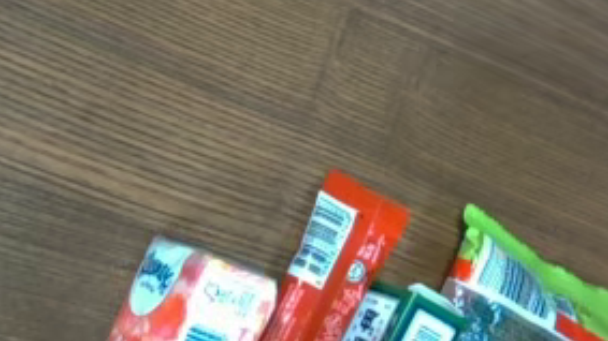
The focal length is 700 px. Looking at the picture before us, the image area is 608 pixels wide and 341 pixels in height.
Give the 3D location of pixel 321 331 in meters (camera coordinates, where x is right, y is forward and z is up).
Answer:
(0.005, 0.251, -0.057)

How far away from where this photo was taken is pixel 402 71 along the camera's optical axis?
27.7cm

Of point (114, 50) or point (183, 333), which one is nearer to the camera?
point (183, 333)

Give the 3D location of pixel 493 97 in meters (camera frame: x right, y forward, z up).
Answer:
(0.073, 0.295, 0.028)

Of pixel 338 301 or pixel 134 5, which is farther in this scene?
pixel 338 301

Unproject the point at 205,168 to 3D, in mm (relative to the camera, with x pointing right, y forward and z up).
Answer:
(-35, 243, 1)

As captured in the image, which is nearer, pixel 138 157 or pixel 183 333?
pixel 183 333

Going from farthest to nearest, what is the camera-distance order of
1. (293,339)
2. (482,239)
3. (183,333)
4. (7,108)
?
(482,239) > (293,339) > (7,108) > (183,333)

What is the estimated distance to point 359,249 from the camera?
259 mm

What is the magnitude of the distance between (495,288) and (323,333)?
0.217 feet

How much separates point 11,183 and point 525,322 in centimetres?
19.0

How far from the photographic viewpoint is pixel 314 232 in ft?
0.839

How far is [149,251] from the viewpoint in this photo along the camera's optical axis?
0.220 metres

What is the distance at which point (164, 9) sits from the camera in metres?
0.236

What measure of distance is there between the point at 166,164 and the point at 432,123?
107mm

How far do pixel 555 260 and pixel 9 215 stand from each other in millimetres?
221

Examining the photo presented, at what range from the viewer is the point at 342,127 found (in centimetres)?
26.6

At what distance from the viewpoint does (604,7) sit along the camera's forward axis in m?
0.319

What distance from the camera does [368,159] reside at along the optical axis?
27.1cm

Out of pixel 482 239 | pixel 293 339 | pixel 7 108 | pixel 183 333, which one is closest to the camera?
pixel 183 333

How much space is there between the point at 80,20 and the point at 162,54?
3.0 cm

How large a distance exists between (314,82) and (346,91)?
0.044 ft

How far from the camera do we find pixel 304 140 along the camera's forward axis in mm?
259
